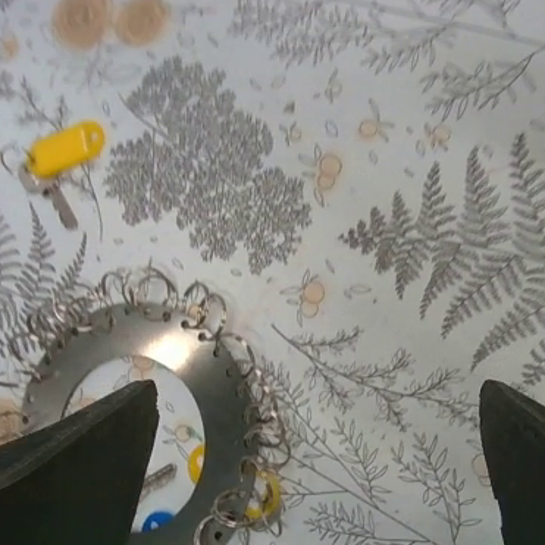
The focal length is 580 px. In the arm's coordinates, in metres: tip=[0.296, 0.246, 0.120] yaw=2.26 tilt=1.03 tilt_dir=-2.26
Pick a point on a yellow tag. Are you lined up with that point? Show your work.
Yellow tag: at (74, 146)
Spot straight below the gripper: (393, 396)
Gap right in the picture ≈ -0.171 m
Gap up in the picture ≈ 0.135 m
Picture right, in the arm's axes = (cos(yaw), sin(yaw)) = (cos(2.26), sin(2.26)) = (-0.636, 0.772)
Picture up, in the arm's axes = (-sin(yaw), cos(yaw)) = (-0.772, -0.636)
Move = gap right · picture right + gap up · picture up = -0.171 · (-0.636, 0.772) + 0.135 · (-0.772, -0.636) = (0.005, -0.218) m
Goal = tip + move = (0.296, 0.246) + (0.005, -0.218) = (0.301, 0.028) m
Length of the move = √(0.005² + (-0.218)²) = 0.218 m
Lined up (within 0.02 m)? 0.218 ≥ 0.02, so no
